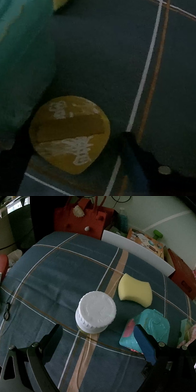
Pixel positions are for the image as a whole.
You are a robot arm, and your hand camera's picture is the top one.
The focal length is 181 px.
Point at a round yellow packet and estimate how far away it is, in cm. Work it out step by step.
Position in the image: (71, 132)
Endpoints: (39, 109), (100, 153)
Size in pixels = √((100 - 39)² + (153 - 109)²) = 75 px
True size ≈ 4.8 cm
Distance from the camera = focal length · true size / size in pixels = 181 · 4.8 / 75 = 11.6 cm
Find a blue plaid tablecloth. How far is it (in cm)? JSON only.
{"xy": [129, 27], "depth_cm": 15.9}
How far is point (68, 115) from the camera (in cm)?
11.2
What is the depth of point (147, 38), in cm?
15.5
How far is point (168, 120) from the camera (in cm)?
12.5
